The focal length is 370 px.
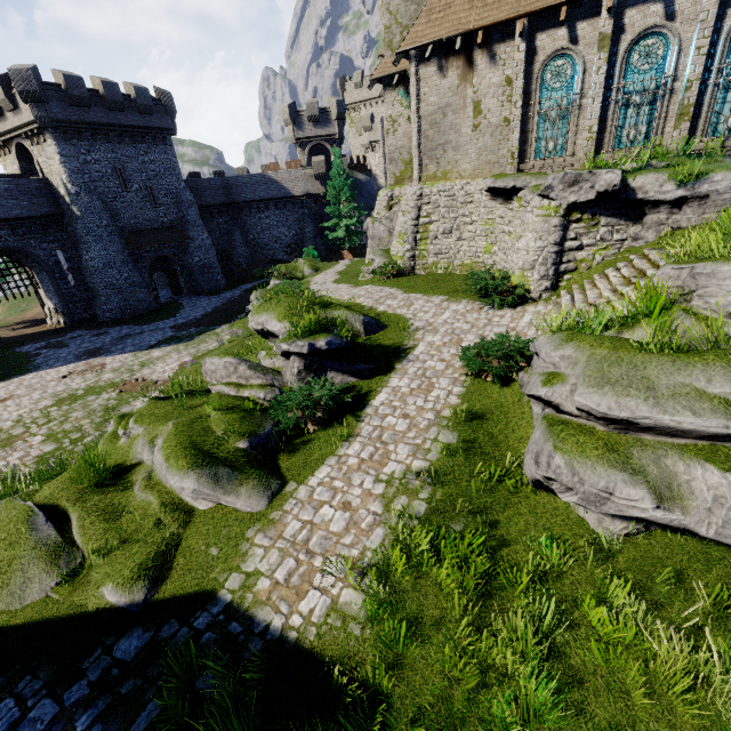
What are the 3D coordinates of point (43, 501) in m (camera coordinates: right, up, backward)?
(-6.38, -2.71, -7.25)

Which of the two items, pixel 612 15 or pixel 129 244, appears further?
pixel 129 244

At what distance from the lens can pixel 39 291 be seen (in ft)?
105

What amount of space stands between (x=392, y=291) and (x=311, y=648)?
14.1 meters

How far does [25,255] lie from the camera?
28016mm

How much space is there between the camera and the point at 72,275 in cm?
3089

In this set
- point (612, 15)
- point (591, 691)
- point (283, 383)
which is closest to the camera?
point (591, 691)

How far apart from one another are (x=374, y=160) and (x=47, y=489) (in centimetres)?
5800

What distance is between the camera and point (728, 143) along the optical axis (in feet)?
44.7

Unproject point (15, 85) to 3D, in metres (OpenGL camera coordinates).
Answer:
(-22.94, 18.38, -23.95)

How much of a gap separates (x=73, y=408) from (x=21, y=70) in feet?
80.2

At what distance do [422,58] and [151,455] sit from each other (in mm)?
20168

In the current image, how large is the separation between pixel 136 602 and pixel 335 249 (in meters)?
40.1

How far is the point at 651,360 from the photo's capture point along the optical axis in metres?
5.32

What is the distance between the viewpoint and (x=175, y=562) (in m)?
6.11

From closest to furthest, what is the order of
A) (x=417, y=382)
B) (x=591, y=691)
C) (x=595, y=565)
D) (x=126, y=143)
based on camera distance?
(x=591, y=691)
(x=595, y=565)
(x=417, y=382)
(x=126, y=143)

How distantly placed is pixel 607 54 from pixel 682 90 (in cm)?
308

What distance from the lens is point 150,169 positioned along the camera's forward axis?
32094 millimetres

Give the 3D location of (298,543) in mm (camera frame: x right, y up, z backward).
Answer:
(-1119, -2974, -6121)

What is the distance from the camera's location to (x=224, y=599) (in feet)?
17.9

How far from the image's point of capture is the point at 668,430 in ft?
16.6

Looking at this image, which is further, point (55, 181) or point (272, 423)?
point (55, 181)

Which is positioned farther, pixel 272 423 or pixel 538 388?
pixel 272 423
